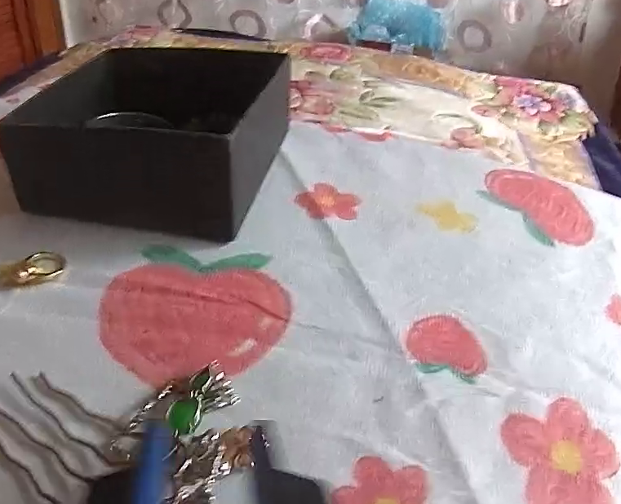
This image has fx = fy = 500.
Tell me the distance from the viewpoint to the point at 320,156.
30.9cm
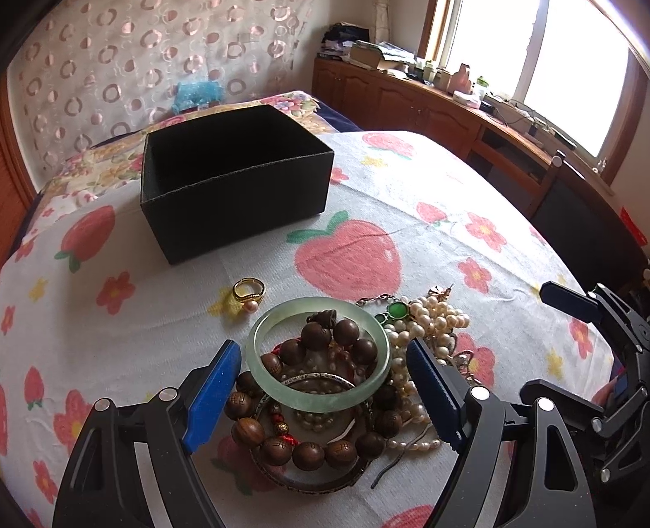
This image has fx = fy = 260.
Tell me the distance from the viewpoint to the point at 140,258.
15.6cm
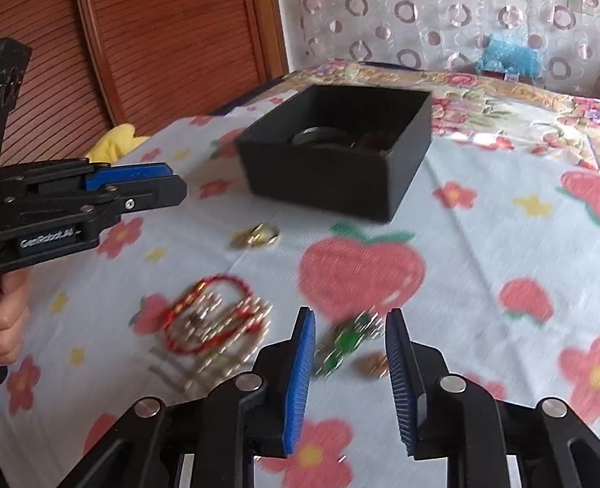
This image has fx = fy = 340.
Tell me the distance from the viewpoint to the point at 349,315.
18.6cm
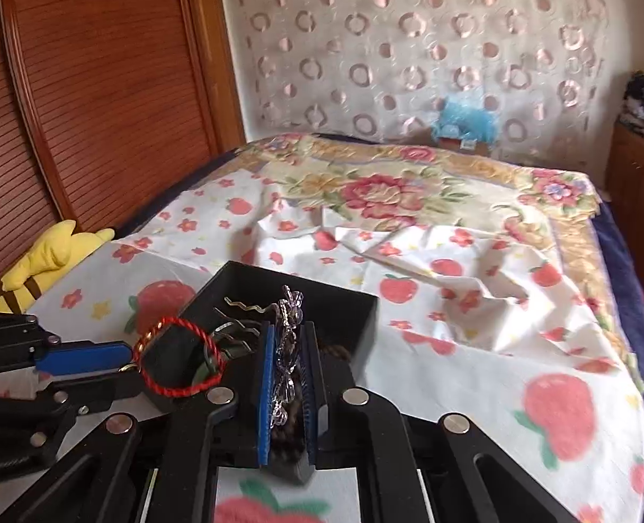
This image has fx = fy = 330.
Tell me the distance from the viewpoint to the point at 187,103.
106.1cm
